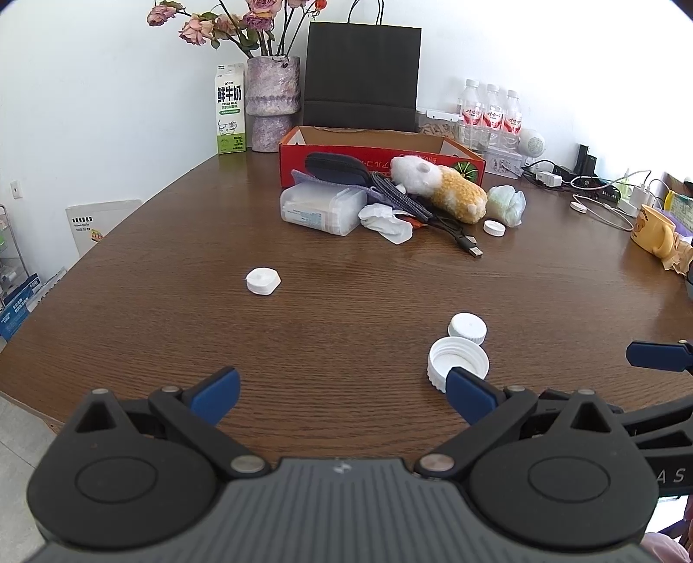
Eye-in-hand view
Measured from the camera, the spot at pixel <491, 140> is 0.716m away.
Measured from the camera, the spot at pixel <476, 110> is 0.675m away.
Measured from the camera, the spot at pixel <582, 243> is 0.407m away.
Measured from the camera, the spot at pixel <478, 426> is 0.073m away.
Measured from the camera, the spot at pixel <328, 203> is 0.340m away.
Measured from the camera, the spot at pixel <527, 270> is 0.323m away.
